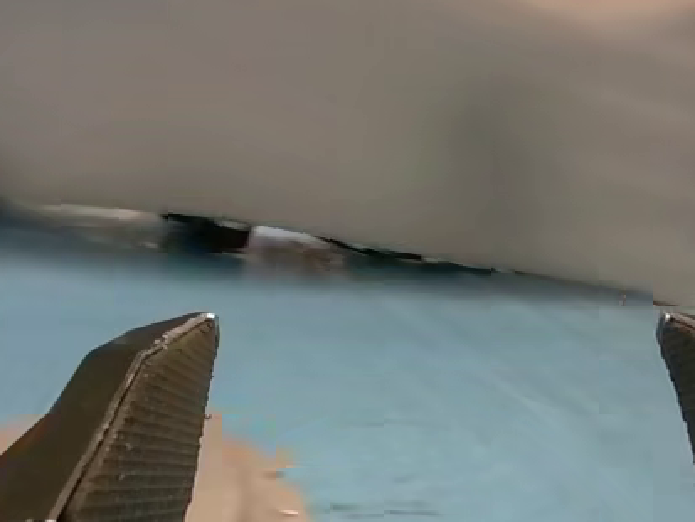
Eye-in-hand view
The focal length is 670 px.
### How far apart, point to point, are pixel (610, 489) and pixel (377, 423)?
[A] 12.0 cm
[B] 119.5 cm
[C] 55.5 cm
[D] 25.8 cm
A

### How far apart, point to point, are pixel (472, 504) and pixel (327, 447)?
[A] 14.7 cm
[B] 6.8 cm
B

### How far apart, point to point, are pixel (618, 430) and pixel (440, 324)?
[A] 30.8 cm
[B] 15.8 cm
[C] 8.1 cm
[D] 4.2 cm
B

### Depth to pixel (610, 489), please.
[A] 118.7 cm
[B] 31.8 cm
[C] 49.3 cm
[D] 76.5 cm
B

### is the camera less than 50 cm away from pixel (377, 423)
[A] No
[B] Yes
B

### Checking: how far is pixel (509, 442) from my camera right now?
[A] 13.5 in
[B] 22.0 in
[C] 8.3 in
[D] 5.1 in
A

